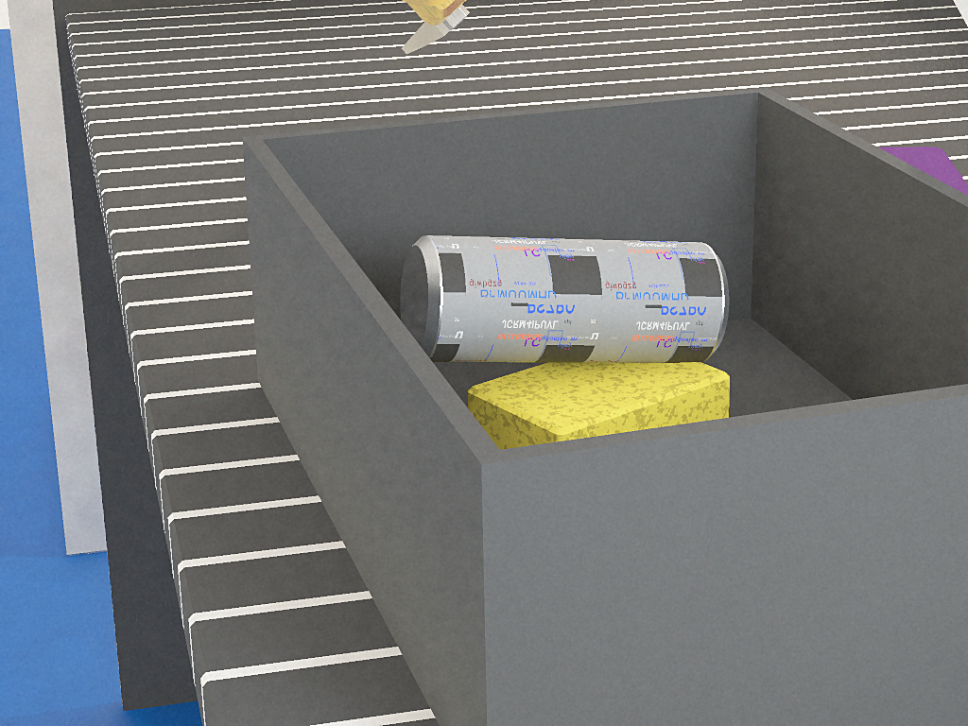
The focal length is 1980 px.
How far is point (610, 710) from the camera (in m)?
0.61
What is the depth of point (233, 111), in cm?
143.4
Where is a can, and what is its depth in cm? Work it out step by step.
Position in the image: (563, 300)
Opposite edges: (400, 298), (728, 301)
Apparent span = √((728 − 400)² + (301 − 298)²) = 328 px
Real span ≈ 14.0 cm
Depth = focal length × real span ÷ apparent span = 1980 × 14.0 ÷ 328 = 84.5 cm
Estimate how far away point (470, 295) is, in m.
0.81
